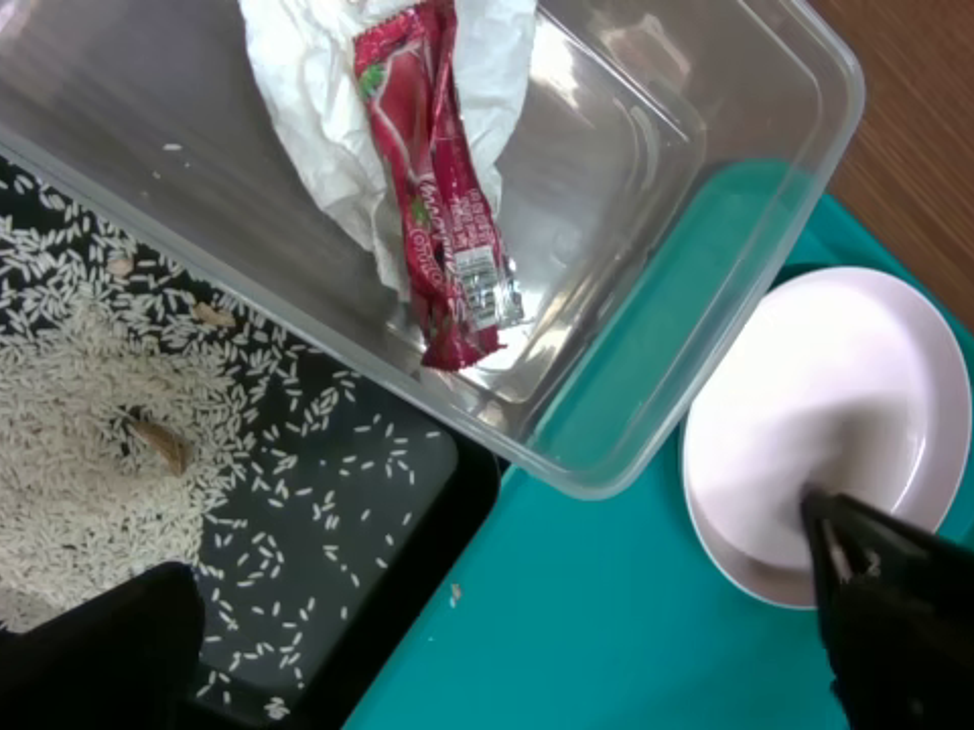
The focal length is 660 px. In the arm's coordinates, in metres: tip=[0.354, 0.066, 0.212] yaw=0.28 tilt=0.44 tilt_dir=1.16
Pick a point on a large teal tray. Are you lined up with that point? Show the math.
Large teal tray: at (601, 635)
Spot straight below the gripper: (381, 386)
Offset right in the picture ≈ 0.112 m
Offset up in the picture ≈ -0.137 m
Picture right, in the arm's axes = (cos(yaw), sin(yaw)) = (cos(0.28), sin(0.28)) = (0.961, 0.276)
Picture up, in the arm's axes = (-sin(yaw), cos(yaw)) = (-0.276, 0.961)
Move = offset right * picture right + offset up * picture up = 0.112 * (0.961, 0.276) + (-0.137) * (-0.276, 0.961) = (0.145, -0.101) m
New position = tip + move = (0.354, 0.066) + (0.145, -0.101) = (0.499, -0.035) m
Length of the move = sqrt(0.145^2 + (-0.101)^2) = 0.177 m
Lined up (within 0.02 m)? 0.177 >= 0.02, so no
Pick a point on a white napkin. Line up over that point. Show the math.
White napkin: at (303, 31)
Spot straight below the gripper: (381, 386)
Offset right in the picture ≈ -0.029 m
Offset up in the picture ≈ 0.136 m
Picture right, in the arm's axes = (cos(yaw), sin(yaw)) = (cos(0.28), sin(0.28)) = (0.961, 0.276)
Picture up, in the arm's axes = (-sin(yaw), cos(yaw)) = (-0.276, 0.961)
Move = offset right * picture right + offset up * picture up = -0.029 * (0.961, 0.276) + 0.136 * (-0.276, 0.961) = (-0.065, 0.123) m
New position = tip + move = (0.354, 0.066) + (-0.065, 0.123) = (0.289, 0.189) m
Length of the move = sqrt((-0.065)^2 + 0.123^2) = 0.139 m
Lined up to begin with (within 0.02 m)? 0.139 >= 0.02, so no
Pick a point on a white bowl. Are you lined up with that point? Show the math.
White bowl: at (830, 408)
Spot straight below the gripper: (381, 386)
Offset right in the picture ≈ 0.247 m
Offset up in the picture ≈ -0.020 m
Picture right, in the arm's axes = (cos(yaw), sin(yaw)) = (cos(0.28), sin(0.28)) = (0.961, 0.276)
Picture up, in the arm's axes = (-sin(yaw), cos(yaw)) = (-0.276, 0.961)
Move = offset right * picture right + offset up * picture up = 0.247 * (0.961, 0.276) + (-0.020) * (-0.276, 0.961) = (0.243, 0.049) m
New position = tip + move = (0.354, 0.066) + (0.243, 0.049) = (0.597, 0.115) m
Length of the move = sqrt(0.243^2 + 0.049^2) = 0.248 m
Lined up (within 0.02 m)? 0.248 >= 0.02, so no
